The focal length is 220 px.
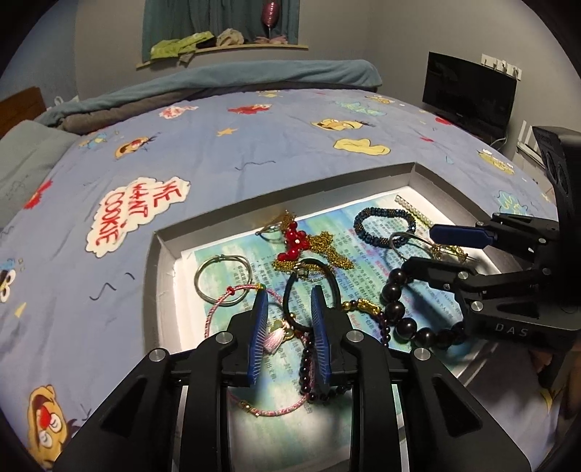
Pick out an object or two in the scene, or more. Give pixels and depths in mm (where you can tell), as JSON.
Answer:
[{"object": "tray", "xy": [162, 254], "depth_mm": 162}, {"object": "thin metal ring", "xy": [221, 276]}, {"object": "small pink tassel", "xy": [273, 336], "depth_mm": 131}, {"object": "black cord bracelet", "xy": [308, 287]}, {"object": "printed paper", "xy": [367, 250], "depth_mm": 182}, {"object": "pink string bracelet", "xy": [230, 291]}]

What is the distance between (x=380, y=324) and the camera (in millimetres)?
133

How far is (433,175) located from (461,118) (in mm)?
1432

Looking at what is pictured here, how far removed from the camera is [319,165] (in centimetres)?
29.2

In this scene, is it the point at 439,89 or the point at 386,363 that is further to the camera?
the point at 439,89

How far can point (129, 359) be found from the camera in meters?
0.11

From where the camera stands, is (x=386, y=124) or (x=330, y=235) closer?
(x=330, y=235)

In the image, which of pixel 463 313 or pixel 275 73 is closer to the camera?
pixel 463 313

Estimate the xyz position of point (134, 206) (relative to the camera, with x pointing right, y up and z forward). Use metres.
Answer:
(-0.199, 0.043, 0.233)

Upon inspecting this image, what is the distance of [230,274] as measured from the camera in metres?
0.17

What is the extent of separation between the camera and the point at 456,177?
0.29 m

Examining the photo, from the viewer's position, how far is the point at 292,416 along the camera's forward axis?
0.314 ft

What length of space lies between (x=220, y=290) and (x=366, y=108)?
701 millimetres

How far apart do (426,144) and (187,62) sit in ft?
6.75

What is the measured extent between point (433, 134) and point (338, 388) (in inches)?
25.14

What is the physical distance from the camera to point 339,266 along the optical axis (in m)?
0.17

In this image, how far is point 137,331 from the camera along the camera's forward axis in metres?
0.13

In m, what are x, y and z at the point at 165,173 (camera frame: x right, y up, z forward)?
(-0.192, 0.102, 0.293)
